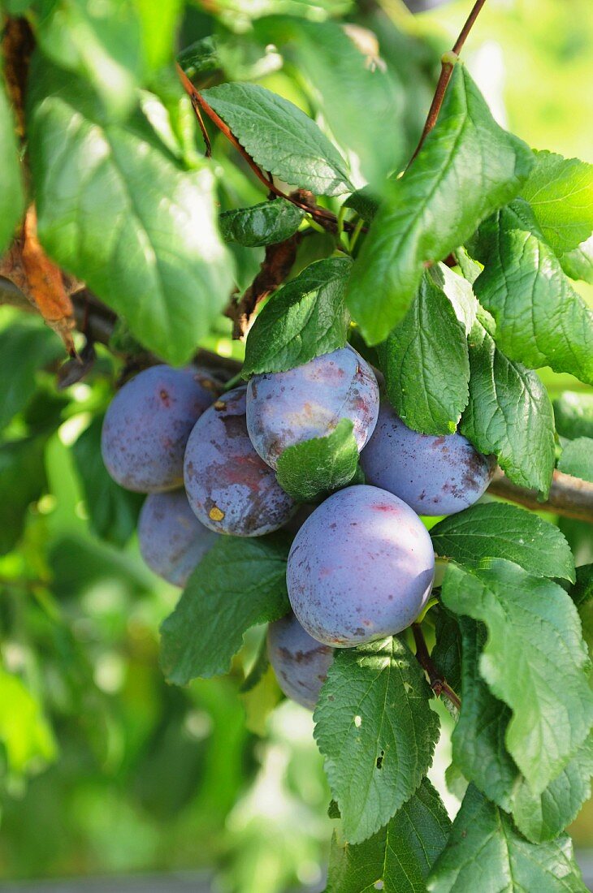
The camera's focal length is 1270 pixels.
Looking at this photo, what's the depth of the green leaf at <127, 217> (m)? 0.295 meters
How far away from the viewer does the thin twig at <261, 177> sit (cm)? 37.0 centimeters
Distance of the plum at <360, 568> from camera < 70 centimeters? yes
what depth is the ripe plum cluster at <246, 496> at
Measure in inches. 14.8 inches
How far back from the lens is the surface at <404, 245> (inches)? 12.1 inches
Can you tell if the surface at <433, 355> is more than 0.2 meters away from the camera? yes
